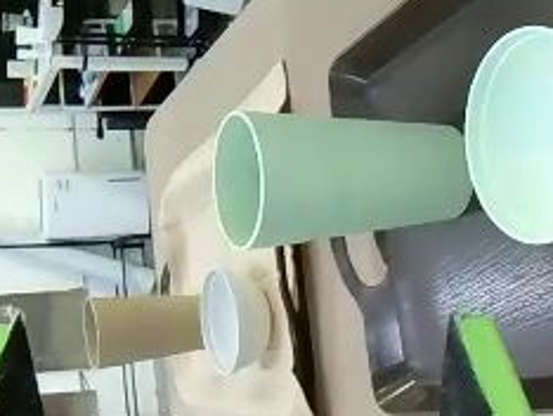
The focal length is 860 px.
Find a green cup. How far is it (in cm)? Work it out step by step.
Pixel: (334, 178)
Edges: (342, 119), (342, 235)
Size in the image = 235 - 119 = 116 px
Real size ≈ 7.1 cm
Depth = focal length · real size / size in the image = 860 · 7.1 / 116 = 52.6 cm
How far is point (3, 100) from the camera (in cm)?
470.1
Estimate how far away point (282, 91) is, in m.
0.857
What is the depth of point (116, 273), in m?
4.646
